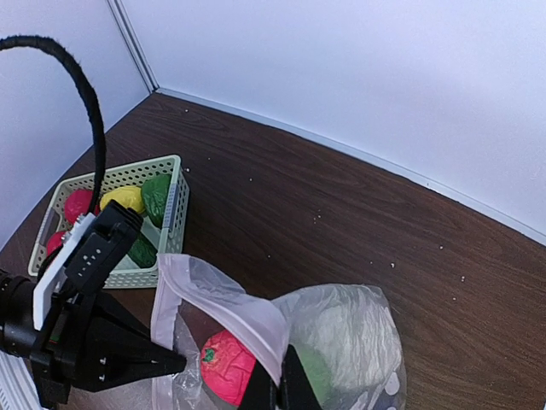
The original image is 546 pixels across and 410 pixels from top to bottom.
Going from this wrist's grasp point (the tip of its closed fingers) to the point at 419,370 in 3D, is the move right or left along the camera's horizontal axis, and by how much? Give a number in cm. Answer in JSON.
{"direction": "right", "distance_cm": 18.0}

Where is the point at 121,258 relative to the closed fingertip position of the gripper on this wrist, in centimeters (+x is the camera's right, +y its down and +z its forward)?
(-7.9, -2.7, 3.6)

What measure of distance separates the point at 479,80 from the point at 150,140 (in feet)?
2.169

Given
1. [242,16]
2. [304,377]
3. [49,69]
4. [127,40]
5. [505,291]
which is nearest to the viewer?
[304,377]

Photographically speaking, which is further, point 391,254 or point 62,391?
point 391,254

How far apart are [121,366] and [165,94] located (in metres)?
0.762

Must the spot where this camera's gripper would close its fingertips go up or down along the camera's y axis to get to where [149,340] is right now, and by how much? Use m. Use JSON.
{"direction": "down", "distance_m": 0.039}

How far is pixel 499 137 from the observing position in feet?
1.080

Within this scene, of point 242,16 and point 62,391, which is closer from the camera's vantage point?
point 62,391

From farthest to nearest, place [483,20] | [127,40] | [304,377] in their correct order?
[127,40] > [483,20] > [304,377]

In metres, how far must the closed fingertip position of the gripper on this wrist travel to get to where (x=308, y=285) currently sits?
0.306

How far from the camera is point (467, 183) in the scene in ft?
1.388

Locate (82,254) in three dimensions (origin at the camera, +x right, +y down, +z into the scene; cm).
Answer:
(-9.6, 2.5, 11.9)

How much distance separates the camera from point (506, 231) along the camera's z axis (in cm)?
38.0

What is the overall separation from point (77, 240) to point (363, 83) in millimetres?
436

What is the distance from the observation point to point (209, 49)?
55.9 centimetres

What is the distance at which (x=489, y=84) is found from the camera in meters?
0.289

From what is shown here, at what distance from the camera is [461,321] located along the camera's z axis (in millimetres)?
320

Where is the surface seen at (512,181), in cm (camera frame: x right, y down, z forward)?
(37.7, -3.5, 35.8)

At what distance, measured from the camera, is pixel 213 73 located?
24.19 inches

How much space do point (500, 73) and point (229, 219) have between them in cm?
46.0

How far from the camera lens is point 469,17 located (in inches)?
9.68

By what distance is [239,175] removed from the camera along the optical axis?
52.4cm

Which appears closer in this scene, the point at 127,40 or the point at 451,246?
the point at 451,246

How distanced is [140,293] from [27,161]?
0.517 meters

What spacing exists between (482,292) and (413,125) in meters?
0.281

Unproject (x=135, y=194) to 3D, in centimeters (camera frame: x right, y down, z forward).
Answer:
(-25.0, -1.6, 46.7)
